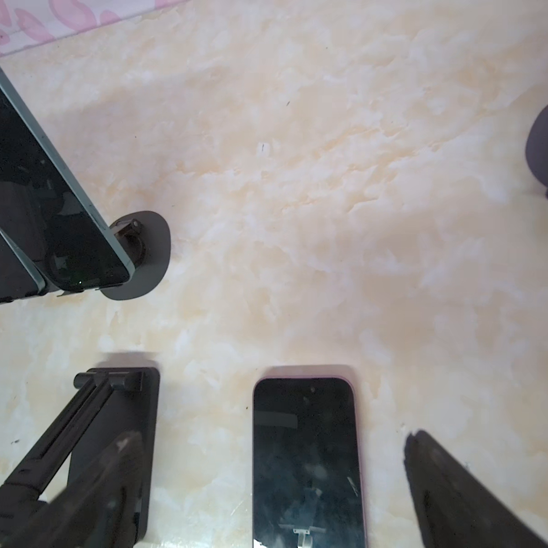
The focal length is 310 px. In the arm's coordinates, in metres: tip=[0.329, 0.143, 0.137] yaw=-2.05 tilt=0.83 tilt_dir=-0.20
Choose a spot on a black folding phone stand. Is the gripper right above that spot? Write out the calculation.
Black folding phone stand: at (101, 429)
Spot straight below the gripper: (319, 414)
Error right in the picture ≈ -0.172 m
Error up in the picture ≈ -0.013 m
Picture right, in the arm's axes = (cos(yaw), sin(yaw)) = (cos(-2.05), sin(-2.05)) = (-0.461, -0.887)
Picture up, in the arm's axes = (-sin(yaw), cos(yaw)) = (0.887, -0.461)
Move = error right * picture right + error up * picture up = -0.172 * (-0.461, -0.887) + (-0.013) * (0.887, -0.461) = (0.068, 0.159) m
Target = tip + move = (0.329, 0.143) + (0.068, 0.159) = (0.397, 0.302) m
Distance to move = sqrt(0.068^2 + 0.159^2) = 0.173 m
Lined up (within 0.02 m)? 0.173 >= 0.02, so no
